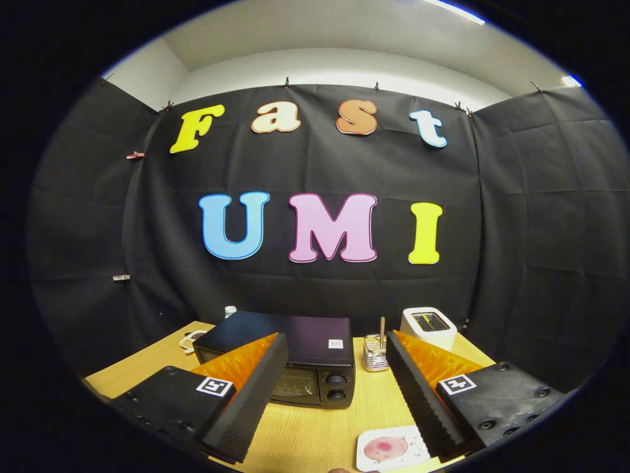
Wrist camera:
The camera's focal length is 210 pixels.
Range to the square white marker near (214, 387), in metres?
0.059 metres
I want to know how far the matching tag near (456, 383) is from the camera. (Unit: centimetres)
5.0 centimetres
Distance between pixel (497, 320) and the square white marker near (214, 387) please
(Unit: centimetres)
122.4 centimetres
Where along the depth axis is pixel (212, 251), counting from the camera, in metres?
0.869 metres
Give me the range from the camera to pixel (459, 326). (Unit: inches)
34.2 inches
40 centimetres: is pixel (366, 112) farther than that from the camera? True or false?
True
